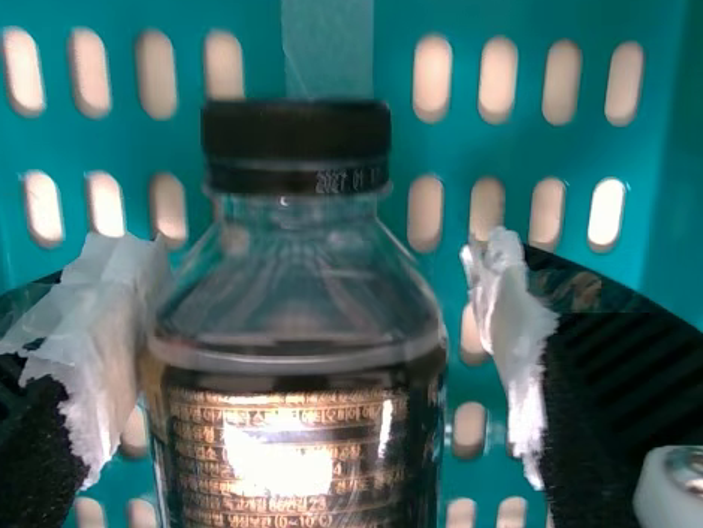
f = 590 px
Operator: What depth would a depth sensor at the camera report for the surface at (196, 286), in centimetres? Just the number.
Robot: 12.0
Operator: Tell me how far into the scene the surface at (373, 406) sits, measured from the camera. I need it in centimetres. Just the number.
Robot: 11.1
Operator: Which is closer to where the photo was taken from, the surface at (410, 439) or the surface at (660, 368)?
Robot: surface at (660, 368)
Operator: depth check: the surface at (27, 59) beyond the surface at (575, 458)? Reply YES or NO.
Robot: YES
Operator: 8 centimetres — is the surface at (184, 59) closer than that to the camera? Reply YES or NO.
Robot: NO
Operator: Between the surface at (196, 286) and the surface at (184, 59), what's the distance, in centimetres? Just the number.
Robot: 7.2
Operator: how far is it the surface at (410, 439) to the surface at (660, 368)
I need it in centimetres. Just the number.
Robot: 5.1
